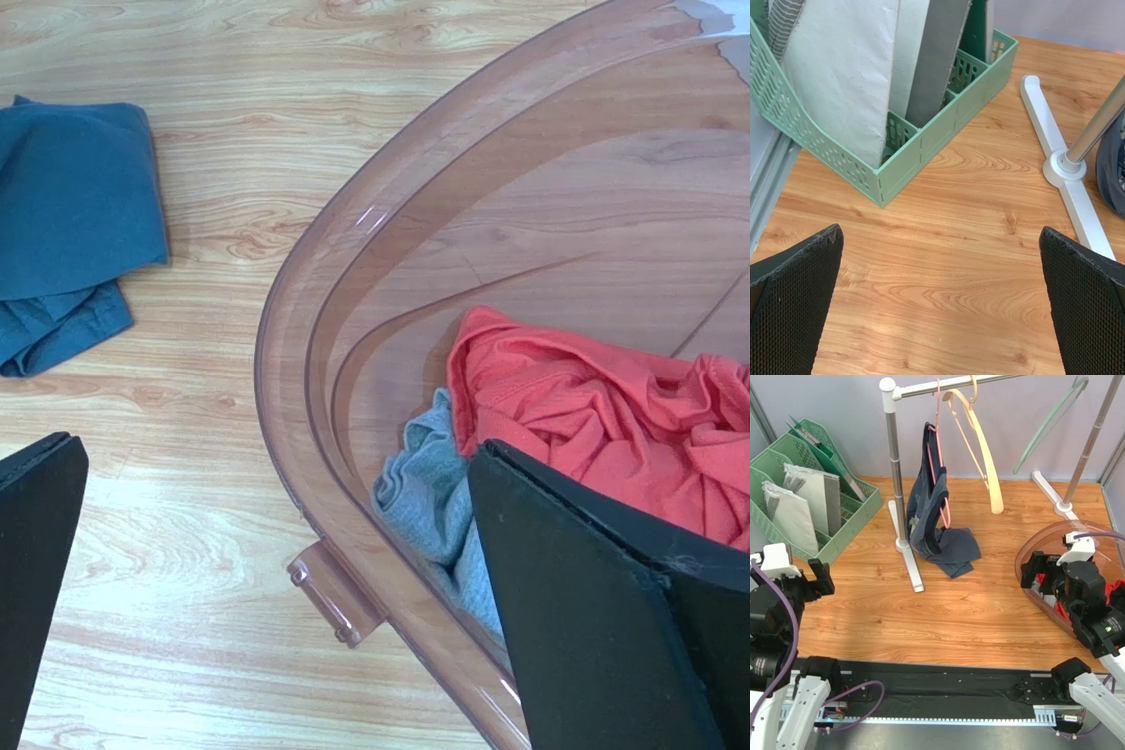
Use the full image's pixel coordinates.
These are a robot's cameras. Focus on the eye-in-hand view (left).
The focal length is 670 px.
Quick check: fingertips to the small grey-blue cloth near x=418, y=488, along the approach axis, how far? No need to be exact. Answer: 7 centimetres
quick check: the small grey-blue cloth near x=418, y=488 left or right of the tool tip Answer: right
